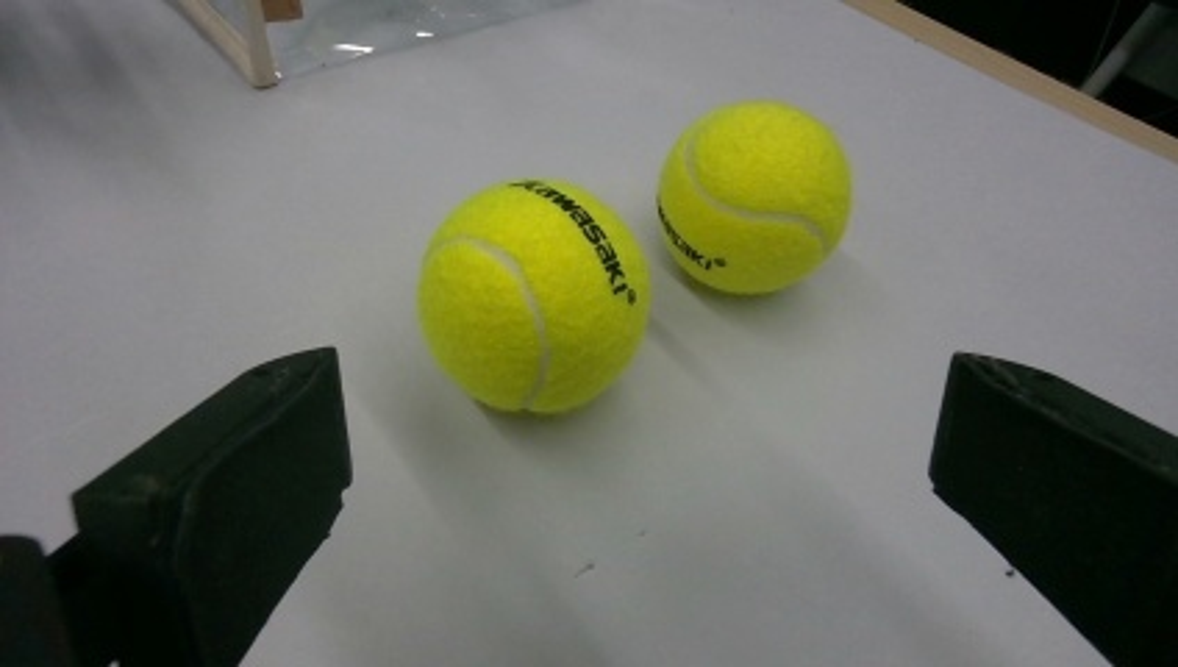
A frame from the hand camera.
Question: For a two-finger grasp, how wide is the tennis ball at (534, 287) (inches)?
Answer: 2.4

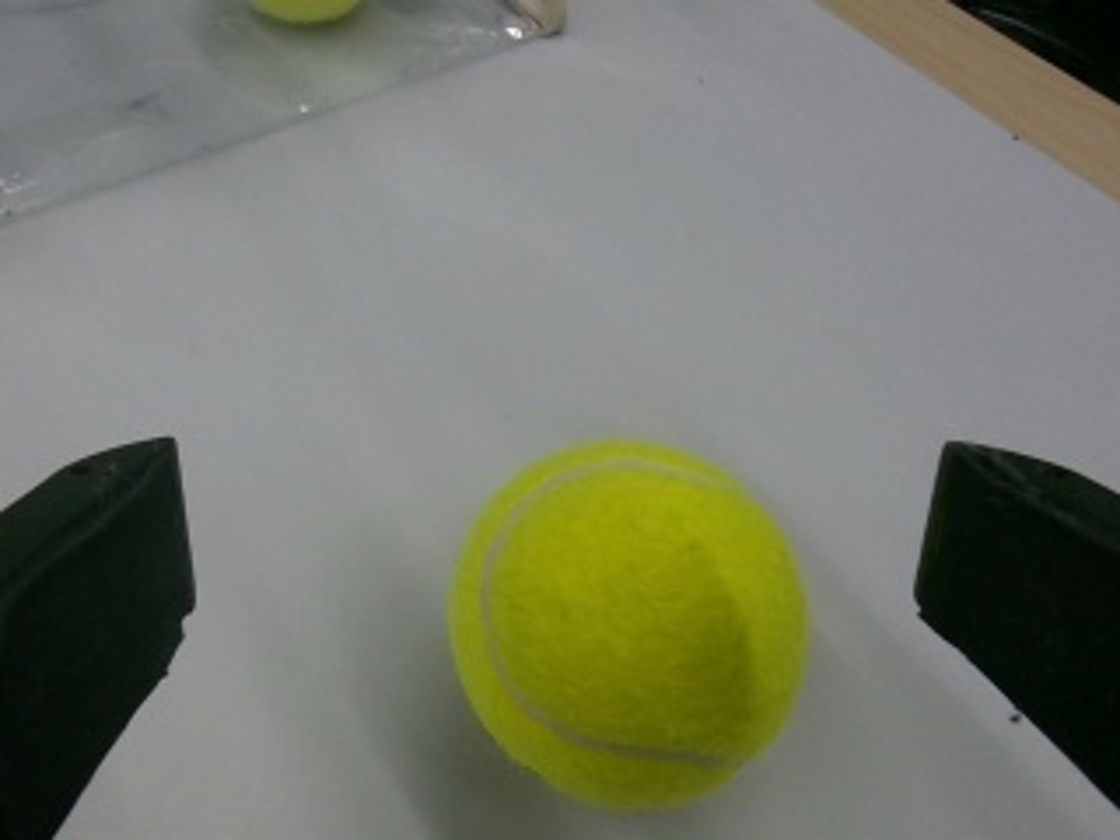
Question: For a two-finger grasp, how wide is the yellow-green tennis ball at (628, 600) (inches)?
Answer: 2.3

